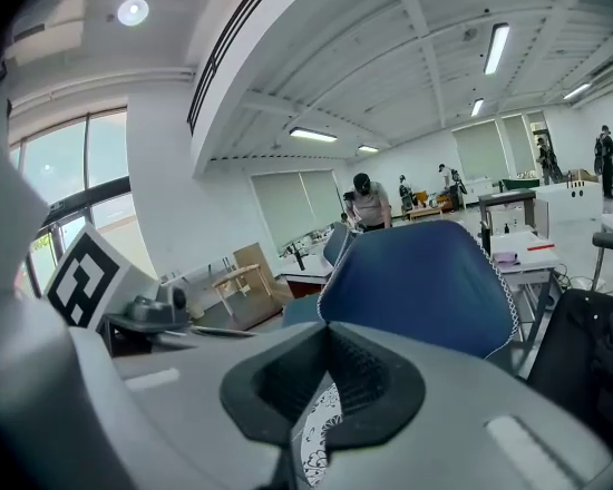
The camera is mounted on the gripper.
Of the two, the spot at (183, 201) and the spot at (460, 277), the farther is the spot at (183, 201).
The spot at (318, 103) and the spot at (322, 202) sit about 10.9 feet from each other.
In this image, the depth of the spot at (322, 202) is roughly 16.7 feet.
The spot at (302, 130) is at a depth of 7.9 feet.
